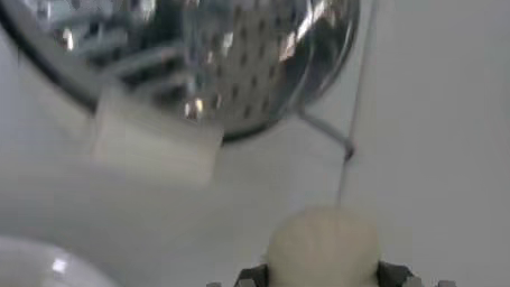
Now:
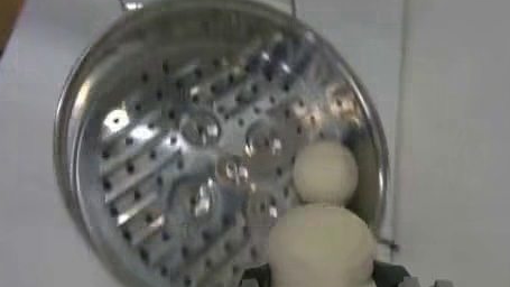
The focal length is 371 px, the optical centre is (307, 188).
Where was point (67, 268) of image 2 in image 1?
out of view
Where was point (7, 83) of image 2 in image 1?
out of view
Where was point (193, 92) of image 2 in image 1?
out of view
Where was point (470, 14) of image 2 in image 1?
out of view
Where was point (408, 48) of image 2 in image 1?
out of view
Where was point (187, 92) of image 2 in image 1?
out of view
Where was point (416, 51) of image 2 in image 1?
out of view
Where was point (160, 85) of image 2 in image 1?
out of view
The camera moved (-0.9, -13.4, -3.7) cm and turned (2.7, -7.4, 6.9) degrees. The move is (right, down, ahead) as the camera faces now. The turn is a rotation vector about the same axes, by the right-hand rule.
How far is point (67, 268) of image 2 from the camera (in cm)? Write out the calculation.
Same point in image 1: out of view, so can't triangulate
Depth by eye ≈ 43.6 cm
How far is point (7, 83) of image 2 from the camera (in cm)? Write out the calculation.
Same point in image 1: out of view, so can't triangulate
Depth by eye ≈ 45.4 cm
